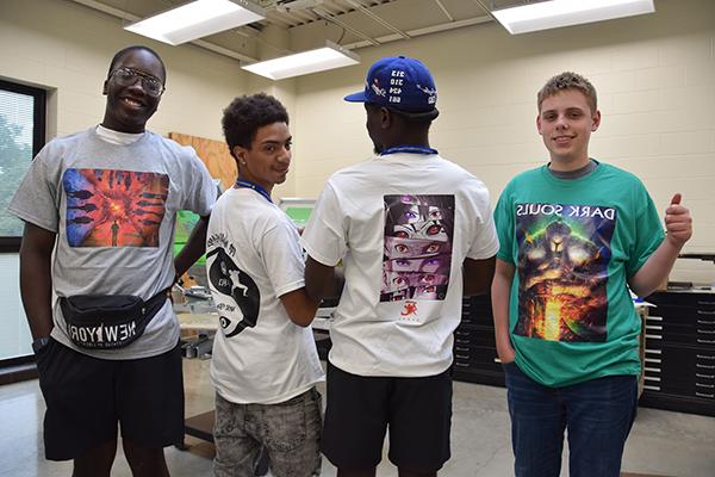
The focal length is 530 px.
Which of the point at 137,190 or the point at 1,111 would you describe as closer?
the point at 137,190

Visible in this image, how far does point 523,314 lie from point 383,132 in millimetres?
661

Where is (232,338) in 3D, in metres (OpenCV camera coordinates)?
(-0.31, 0.25, 1.34)

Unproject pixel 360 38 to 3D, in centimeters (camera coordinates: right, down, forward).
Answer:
(3, -220, 588)

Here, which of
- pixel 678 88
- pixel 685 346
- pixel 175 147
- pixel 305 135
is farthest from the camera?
pixel 305 135

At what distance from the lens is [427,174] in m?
1.17

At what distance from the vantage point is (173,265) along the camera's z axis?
5.33ft

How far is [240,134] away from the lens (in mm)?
1413

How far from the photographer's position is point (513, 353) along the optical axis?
150 centimetres

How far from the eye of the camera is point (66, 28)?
182 inches

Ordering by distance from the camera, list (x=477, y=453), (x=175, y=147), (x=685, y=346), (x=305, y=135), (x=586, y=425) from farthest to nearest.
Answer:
(x=305, y=135) → (x=685, y=346) → (x=477, y=453) → (x=175, y=147) → (x=586, y=425)

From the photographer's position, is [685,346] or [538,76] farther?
[538,76]

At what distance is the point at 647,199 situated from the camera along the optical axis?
142 cm

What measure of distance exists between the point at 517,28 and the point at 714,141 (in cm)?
181

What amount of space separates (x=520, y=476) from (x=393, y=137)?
1028 millimetres

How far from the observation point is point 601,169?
1.45m

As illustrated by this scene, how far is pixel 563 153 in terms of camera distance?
1451mm

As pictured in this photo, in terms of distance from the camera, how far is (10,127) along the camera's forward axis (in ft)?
14.8

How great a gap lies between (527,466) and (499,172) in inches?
158

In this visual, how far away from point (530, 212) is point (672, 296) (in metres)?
2.92

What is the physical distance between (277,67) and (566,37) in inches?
110

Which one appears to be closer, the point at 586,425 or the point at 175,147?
the point at 586,425

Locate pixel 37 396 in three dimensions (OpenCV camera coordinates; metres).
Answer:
(-2.32, 1.15, 3.87)
